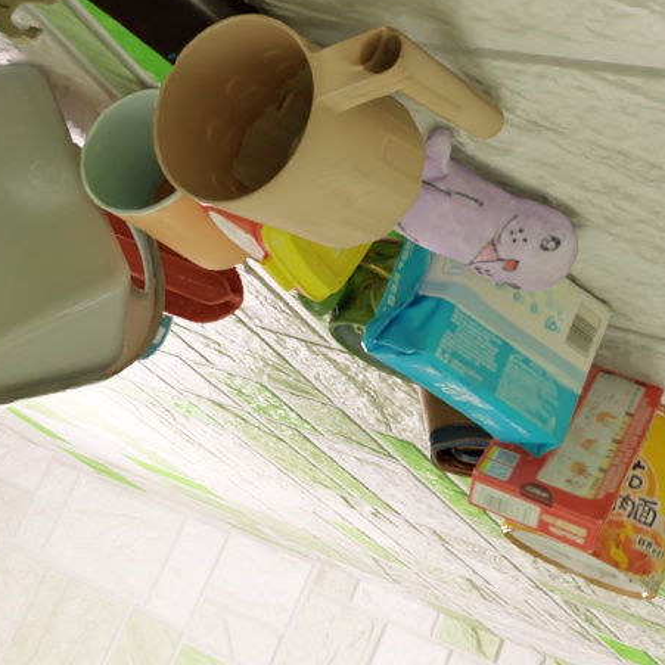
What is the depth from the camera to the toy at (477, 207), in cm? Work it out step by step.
Opposite edges: (422, 168), (568, 274)
Real span across the line of sight ≈ 9.1 cm
Apparent span = √((568 - 422)² + (274 - 168)²) = 180 px
Focal length ≈ 1350 px
Depth = focal length · real span / apparent span = 1350 · 9.1 / 180 = 68.2 cm
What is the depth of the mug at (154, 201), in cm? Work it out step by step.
Opposite edges: (119, 99), (215, 270)
Real span across the line of sight ≈ 11.7 cm
Apparent span = √((215 - 119)² + (270 - 99)²) = 196 px
Depth = focal length · real span / apparent span = 1350 · 11.7 / 196 = 80.6 cm
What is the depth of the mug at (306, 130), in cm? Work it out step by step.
Opposite edges: (153, 126), (503, 126)
Real span across the line of sight ≈ 15.4 cm
Apparent span = 503 - 153 = 350 px
Depth = focal length · real span / apparent span = 1350 · 15.4 / 350 = 59.4 cm
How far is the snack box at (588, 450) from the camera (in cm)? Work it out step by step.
Opposite edges: (598, 367), (526, 529)
Real span across the line of sight ≈ 10.6 cm
Apparent span = √((598 - 526)² + (529 - 367)²) = 177 px
Depth = focal length · real span / apparent span = 1350 · 10.6 / 177 = 80.8 cm
